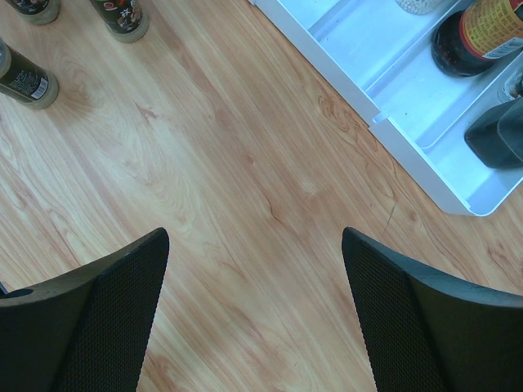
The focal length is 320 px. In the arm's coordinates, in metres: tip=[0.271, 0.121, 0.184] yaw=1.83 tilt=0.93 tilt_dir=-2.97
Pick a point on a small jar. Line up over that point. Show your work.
Small jar: at (29, 85)
Where the gripper would land: (237, 224)
Gap right in the image ~ -0.180 m
Gap up in the image ~ 0.119 m
Image right, in the arm's axes = (cos(yaw), sin(yaw)) = (cos(1.83), sin(1.83)) = (-0.256, 0.967)
Image up, in the arm's axes = (-sin(yaw), cos(yaw)) = (-0.967, -0.256)
Move = gap right * image right + gap up * image up = -0.180 * (-0.256, 0.967) + 0.119 * (-0.967, -0.256) = (-0.069, -0.205) m
New position = tip + move = (0.271, 0.121) + (-0.069, -0.205) = (0.202, -0.084) m
Distance to move = sqrt((-0.069)**2 + (-0.205)**2) = 0.216 m
Lined up before moving (within 0.02 m)? 0.216 >= 0.02, so no
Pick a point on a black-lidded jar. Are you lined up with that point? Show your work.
Black-lidded jar: at (126, 20)
Where the gripper would land: (237, 224)
Gap right in the image ~ -0.104 m
Gap up in the image ~ 0.183 m
Image right, in the arm's axes = (cos(yaw), sin(yaw)) = (cos(1.83), sin(1.83)) = (-0.256, 0.967)
Image up, in the arm's axes = (-sin(yaw), cos(yaw)) = (-0.967, -0.256)
Move = gap right * image right + gap up * image up = -0.104 * (-0.256, 0.967) + 0.183 * (-0.967, -0.256) = (-0.150, -0.147) m
New position = tip + move = (0.271, 0.121) + (-0.150, -0.147) = (0.121, -0.026) m
Distance to move = sqrt((-0.150)**2 + (-0.147)**2) = 0.210 m
Lined up (within 0.02 m)? 0.210 >= 0.02, so no
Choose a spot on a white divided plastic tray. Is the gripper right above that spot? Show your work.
White divided plastic tray: at (369, 46)
Where the gripper would land: (237, 224)
Gap right in the image ~ 0.136 m
Gap up in the image ~ 0.186 m
Image right, in the arm's axes = (cos(yaw), sin(yaw)) = (cos(1.83), sin(1.83)) = (-0.256, 0.967)
Image up, in the arm's axes = (-sin(yaw), cos(yaw)) = (-0.967, -0.256)
Move = gap right * image right + gap up * image up = 0.136 * (-0.256, 0.967) + 0.186 * (-0.967, -0.256) = (-0.215, 0.084) m
New position = tip + move = (0.271, 0.121) + (-0.215, 0.084) = (0.056, 0.205) m
Distance to move = sqrt((-0.215)**2 + 0.084**2) = 0.231 m
Lined up (within 0.02 m)? 0.231 >= 0.02, so no
